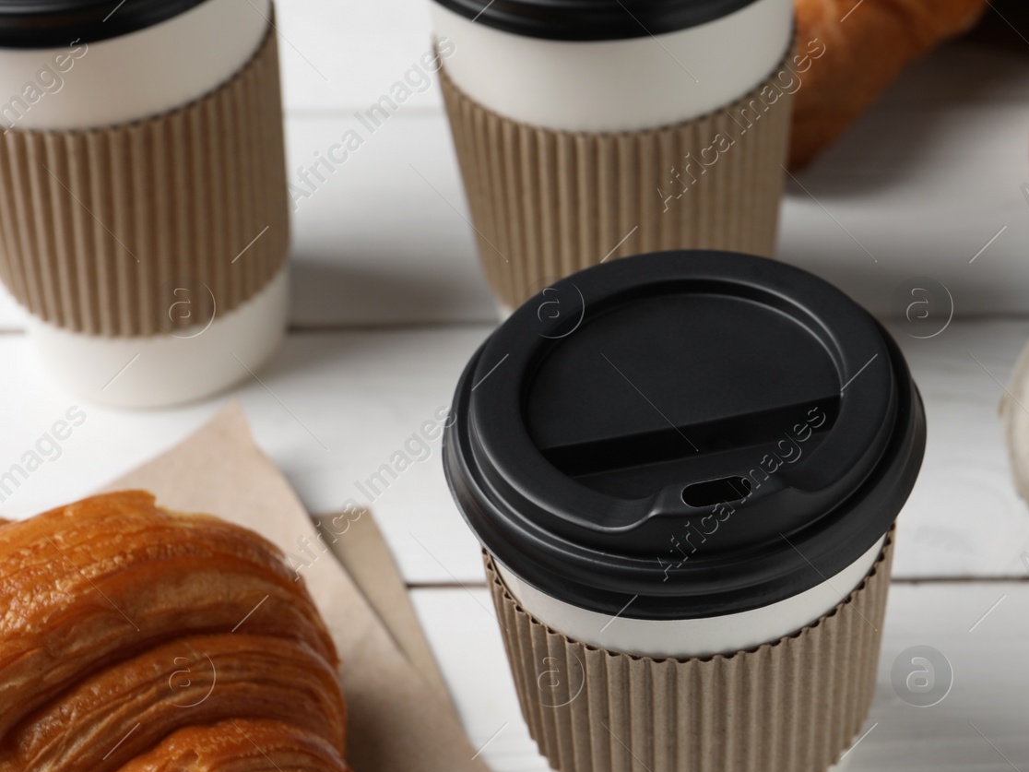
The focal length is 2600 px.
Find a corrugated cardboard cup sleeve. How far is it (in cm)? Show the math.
Pixel: (700, 708)
Edges: (528, 720), (870, 696)
Size in the image = √((870 - 528)² + (720 - 696)²) = 343 px
Real size ≈ 7.0 cm
Depth = focal length · real size / size in the image = 2600 · 7.0 / 343 = 53.1 cm
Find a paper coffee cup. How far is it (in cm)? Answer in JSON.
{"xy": [690, 539], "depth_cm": 48.8}
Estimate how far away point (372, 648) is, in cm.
60.5
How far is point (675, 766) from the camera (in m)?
0.53
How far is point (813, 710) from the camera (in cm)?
53.4
